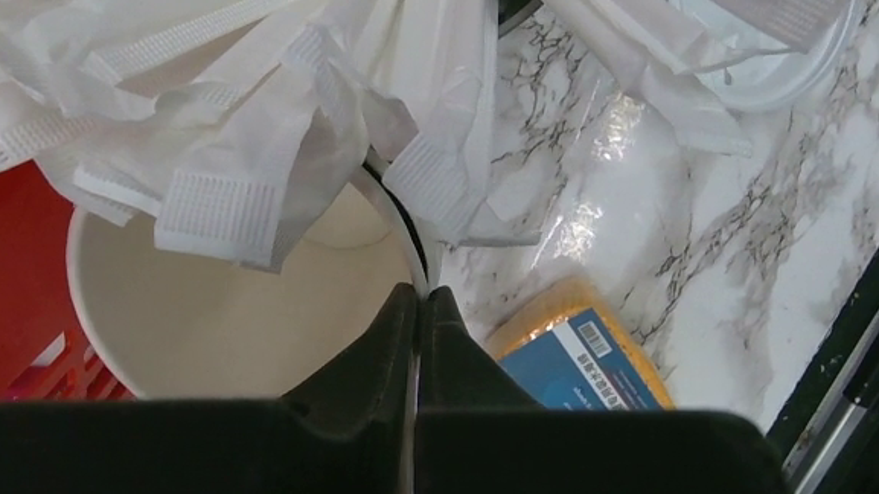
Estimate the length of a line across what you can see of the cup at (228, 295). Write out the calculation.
Physical size ~ 8.5 cm
Opposite edges: (79, 317), (438, 265)
Size in pixels = sqrt((438 - 79)**2 + (317 - 265)**2) = 363 px
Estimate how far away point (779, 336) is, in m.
0.327
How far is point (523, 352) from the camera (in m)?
0.293
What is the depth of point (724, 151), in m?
0.080
